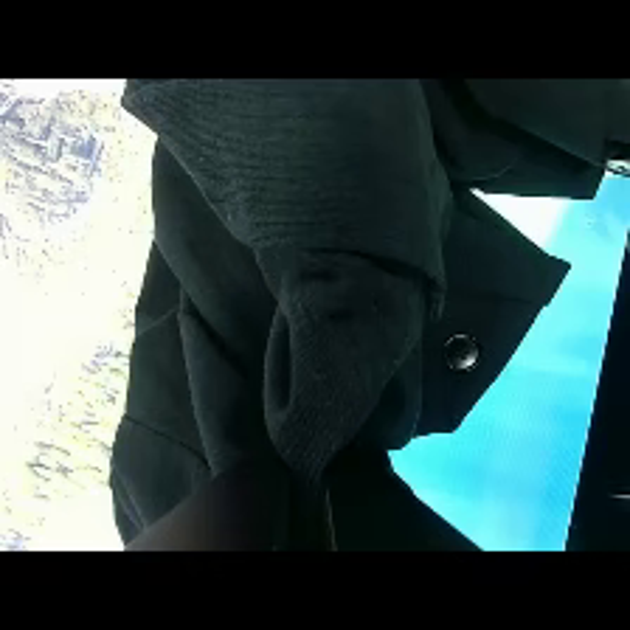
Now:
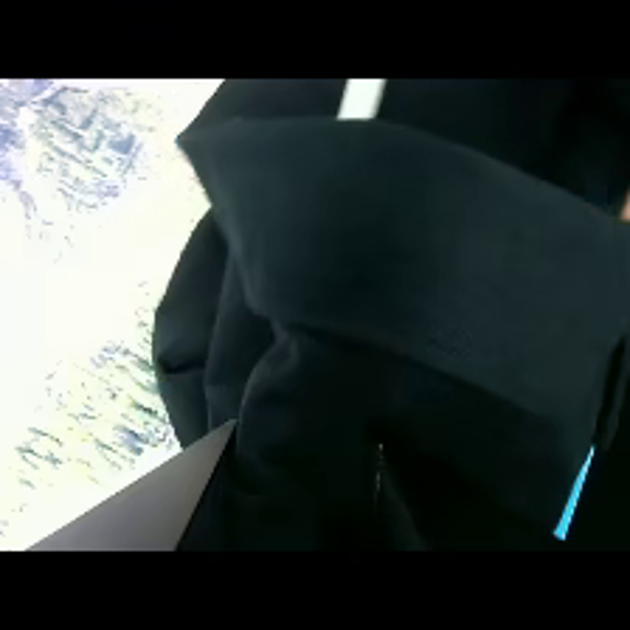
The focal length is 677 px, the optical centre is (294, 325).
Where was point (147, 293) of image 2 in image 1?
[130, 293]
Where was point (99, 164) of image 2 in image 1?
[65, 172]
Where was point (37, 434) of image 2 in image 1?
[44, 447]
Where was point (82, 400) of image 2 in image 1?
[83, 408]
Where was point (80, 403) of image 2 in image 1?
[80, 411]
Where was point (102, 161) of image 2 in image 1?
[67, 169]
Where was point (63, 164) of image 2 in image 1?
[29, 178]
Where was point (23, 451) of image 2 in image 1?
[34, 466]
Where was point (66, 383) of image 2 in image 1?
[64, 395]
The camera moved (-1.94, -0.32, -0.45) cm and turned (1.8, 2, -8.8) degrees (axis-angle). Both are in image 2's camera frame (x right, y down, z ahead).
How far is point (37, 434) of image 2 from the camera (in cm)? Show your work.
In image 1: (44, 447)
Lens distortion: small
Corrected for the turn = (44, 447) rotated by (-1.8, -2, 8.8) degrees = (-2, 428)
Disparity in x = -2 - 37 = -39 px
Pixels from centre = -2 - 294 = -296 px
Depth = (focal length × move right - pixels from centre × move ahead) / disparity = (677 × (-1.94) - (-296) × (-0.45)) / (-39) = (-1313.38 - 133.2) / (-39) = -1446.58 / (-39) = 37.1 cm
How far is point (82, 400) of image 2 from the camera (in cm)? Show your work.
In image 1: (83, 408)
Lens distortion: small
Corrected for the turn = (83, 408) rotated by (-1.8, -2, 8.8) degrees = (44, 395)
Disparity in x = 44 - 82 = -38 px
Pixels from centre = 44 - 294 = -250 px
Depth = (focal length × move right - pixels from centre × move ahead) / disparity = (677 × (-1.94) - (-250) × (-0.45)) / (-38) = (-1313.38 - 112.5) / (-38) = -1425.88 / (-38) = 37.5 cm
